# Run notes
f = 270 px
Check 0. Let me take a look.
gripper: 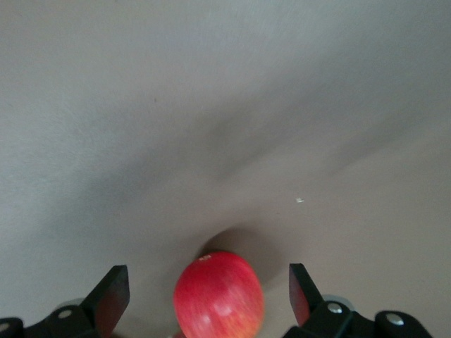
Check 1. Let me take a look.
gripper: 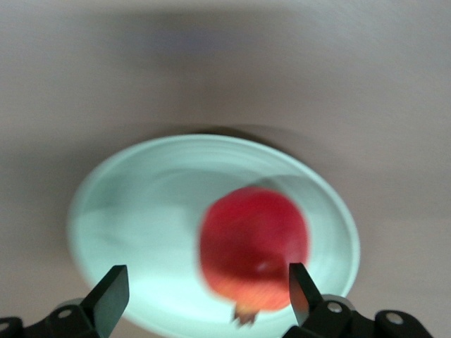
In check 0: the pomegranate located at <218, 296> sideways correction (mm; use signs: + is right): 4
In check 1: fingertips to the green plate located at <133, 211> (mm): 96
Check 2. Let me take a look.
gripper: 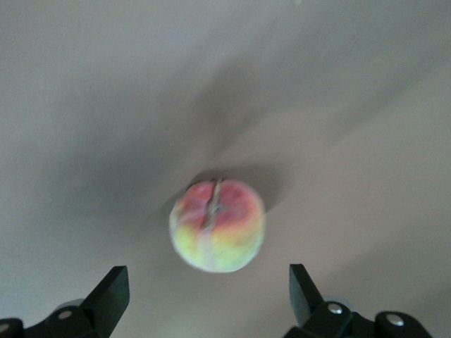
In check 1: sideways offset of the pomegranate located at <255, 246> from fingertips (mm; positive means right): 26
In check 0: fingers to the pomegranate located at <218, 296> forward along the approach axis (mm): 53
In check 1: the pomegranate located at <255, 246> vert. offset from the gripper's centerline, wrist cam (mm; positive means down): -19
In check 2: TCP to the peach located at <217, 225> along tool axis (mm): 52
